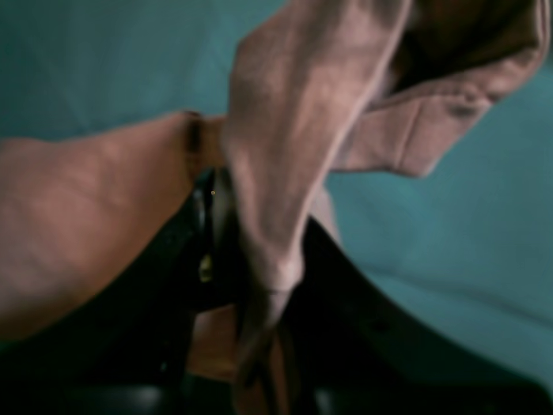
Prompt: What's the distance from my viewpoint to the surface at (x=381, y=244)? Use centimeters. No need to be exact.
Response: Its depth is about 22 cm.

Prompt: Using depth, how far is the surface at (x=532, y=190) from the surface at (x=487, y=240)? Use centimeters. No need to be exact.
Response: 4 cm

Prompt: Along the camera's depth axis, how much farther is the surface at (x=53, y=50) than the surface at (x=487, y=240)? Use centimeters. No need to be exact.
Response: Close to 5 cm.

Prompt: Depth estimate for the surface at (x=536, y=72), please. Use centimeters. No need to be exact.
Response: Approximately 23 cm.

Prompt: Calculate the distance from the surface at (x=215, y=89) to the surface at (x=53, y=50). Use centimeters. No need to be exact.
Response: ~17 cm

